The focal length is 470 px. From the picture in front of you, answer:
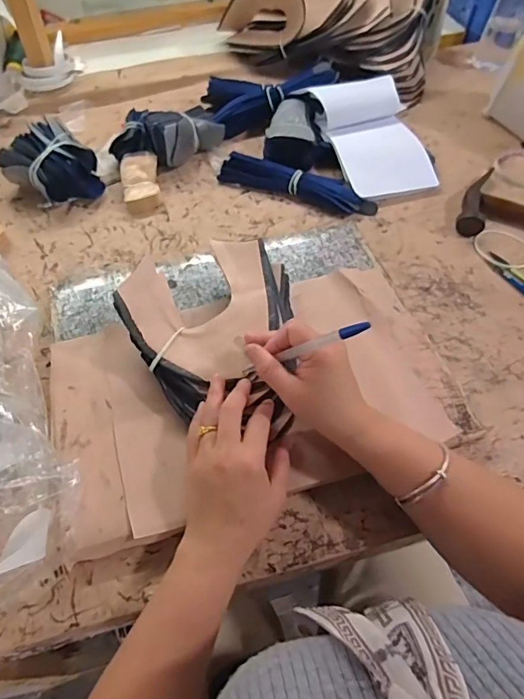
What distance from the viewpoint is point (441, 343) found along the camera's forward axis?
55.6 centimetres

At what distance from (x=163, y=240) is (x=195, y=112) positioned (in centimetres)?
23.1

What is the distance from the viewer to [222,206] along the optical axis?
647mm

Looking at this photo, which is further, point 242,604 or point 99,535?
point 242,604

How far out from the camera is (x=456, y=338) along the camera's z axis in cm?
56.2

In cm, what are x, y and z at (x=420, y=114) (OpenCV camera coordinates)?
(26.2, -39.4, 77.4)

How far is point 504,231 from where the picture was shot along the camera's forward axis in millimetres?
642

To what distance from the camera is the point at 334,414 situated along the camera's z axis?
41.0cm

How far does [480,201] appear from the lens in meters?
0.645

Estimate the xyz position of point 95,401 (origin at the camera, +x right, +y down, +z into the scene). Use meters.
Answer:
(-0.171, 0.052, 0.471)

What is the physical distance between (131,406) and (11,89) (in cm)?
61.2

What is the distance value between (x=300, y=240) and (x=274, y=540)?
34.9cm

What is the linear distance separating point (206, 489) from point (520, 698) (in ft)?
0.724

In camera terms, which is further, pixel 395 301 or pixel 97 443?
pixel 395 301

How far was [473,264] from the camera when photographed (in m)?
0.614

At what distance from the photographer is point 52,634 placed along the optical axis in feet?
1.289

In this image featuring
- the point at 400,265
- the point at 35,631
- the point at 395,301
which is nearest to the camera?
the point at 35,631

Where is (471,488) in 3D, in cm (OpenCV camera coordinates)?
(16.5, 10.8, 41.0)

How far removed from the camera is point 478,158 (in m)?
0.728

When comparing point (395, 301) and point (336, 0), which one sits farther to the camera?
point (336, 0)

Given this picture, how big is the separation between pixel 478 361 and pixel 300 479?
0.820 feet

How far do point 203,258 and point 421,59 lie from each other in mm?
583

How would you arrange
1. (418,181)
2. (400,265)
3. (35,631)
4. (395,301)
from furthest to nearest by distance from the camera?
1. (418,181)
2. (400,265)
3. (395,301)
4. (35,631)
